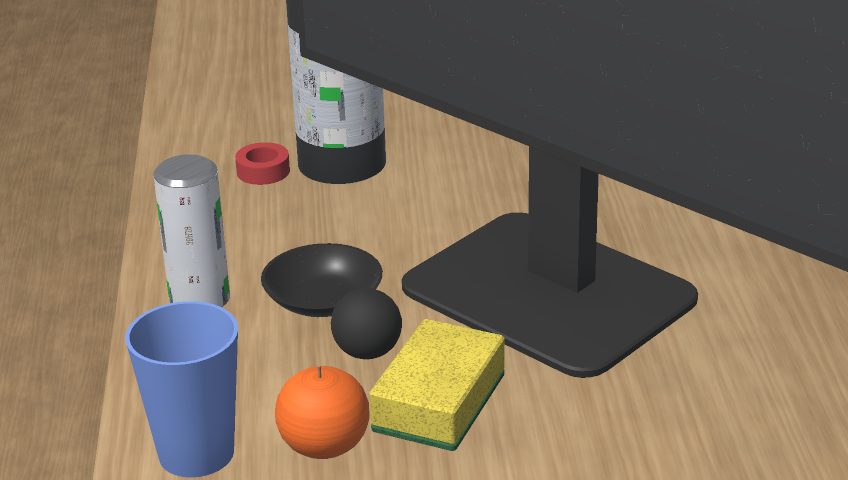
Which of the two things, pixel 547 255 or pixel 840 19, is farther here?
pixel 547 255

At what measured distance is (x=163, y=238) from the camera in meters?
1.43

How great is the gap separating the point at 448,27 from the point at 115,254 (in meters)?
1.80

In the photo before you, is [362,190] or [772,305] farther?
[362,190]

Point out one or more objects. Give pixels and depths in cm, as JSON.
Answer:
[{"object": "sponge", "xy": [437, 384], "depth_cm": 129.9}, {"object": "bowl", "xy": [319, 277], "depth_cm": 149.6}]

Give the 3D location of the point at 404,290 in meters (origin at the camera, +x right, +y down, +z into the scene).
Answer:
(-0.017, 0.044, 1.474)

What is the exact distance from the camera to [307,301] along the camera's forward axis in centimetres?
146.6

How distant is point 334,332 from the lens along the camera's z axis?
137.6cm

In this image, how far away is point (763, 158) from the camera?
48.92 inches

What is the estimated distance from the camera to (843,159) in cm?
119.4

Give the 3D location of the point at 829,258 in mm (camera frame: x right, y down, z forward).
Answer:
(297, 14, 1239)

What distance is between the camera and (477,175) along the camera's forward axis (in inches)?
65.23

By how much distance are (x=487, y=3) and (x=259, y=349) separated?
343mm

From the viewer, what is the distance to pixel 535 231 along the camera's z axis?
146.0 cm

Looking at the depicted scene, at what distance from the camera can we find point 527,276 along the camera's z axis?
1.48 meters

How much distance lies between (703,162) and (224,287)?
433 mm

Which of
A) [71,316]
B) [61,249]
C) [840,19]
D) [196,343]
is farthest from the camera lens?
[61,249]

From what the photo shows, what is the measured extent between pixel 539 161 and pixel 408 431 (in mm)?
270
